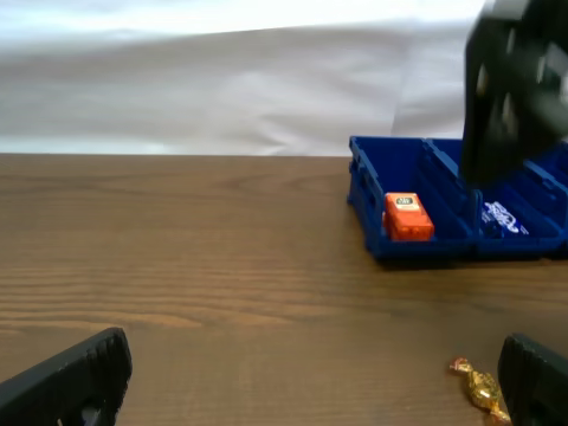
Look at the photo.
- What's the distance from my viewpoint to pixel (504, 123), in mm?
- approx. 175 mm
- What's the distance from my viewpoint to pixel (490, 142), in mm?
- approx. 190 mm
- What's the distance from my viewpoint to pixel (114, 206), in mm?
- approx. 483 mm
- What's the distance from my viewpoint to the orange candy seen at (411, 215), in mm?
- approx. 391 mm
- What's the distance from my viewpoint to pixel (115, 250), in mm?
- approx. 408 mm
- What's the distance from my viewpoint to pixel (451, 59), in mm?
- approx. 547 mm
